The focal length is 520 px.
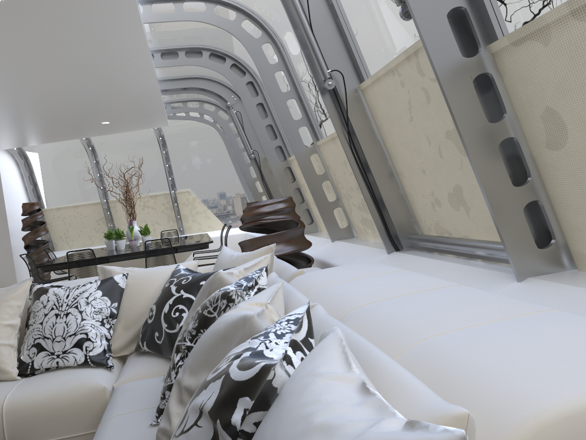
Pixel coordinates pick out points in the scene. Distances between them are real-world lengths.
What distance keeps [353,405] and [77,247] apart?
1236 centimetres

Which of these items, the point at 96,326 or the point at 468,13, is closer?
the point at 468,13

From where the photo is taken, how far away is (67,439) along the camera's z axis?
2.38 meters

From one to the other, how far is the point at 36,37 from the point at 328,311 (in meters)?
4.11

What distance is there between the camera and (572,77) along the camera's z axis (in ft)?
6.04

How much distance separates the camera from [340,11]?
3537mm

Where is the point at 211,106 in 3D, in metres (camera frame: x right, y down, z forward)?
(-1.56, -2.17, 9.96)

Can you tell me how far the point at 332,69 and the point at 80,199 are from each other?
9589 mm

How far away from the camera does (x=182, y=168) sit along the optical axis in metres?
11.5

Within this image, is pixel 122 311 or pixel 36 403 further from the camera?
pixel 122 311

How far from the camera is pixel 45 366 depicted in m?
2.66

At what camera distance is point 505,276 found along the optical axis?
2404 millimetres

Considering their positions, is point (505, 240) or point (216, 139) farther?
point (216, 139)

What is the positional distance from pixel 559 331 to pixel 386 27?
237 centimetres

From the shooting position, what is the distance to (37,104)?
274 inches

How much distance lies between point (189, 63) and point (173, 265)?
4.05 metres

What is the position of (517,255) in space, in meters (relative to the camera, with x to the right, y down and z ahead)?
(0.97, 0.15, 2.26)

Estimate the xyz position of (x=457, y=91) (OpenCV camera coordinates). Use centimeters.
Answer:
(69, -54, 220)

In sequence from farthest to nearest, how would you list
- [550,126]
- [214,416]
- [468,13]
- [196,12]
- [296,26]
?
[196,12]
[296,26]
[468,13]
[550,126]
[214,416]

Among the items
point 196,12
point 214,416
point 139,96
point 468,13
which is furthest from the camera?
point 139,96

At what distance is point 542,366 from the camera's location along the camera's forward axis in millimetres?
938

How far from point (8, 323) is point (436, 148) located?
2514 mm

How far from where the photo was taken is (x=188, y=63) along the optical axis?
650 cm
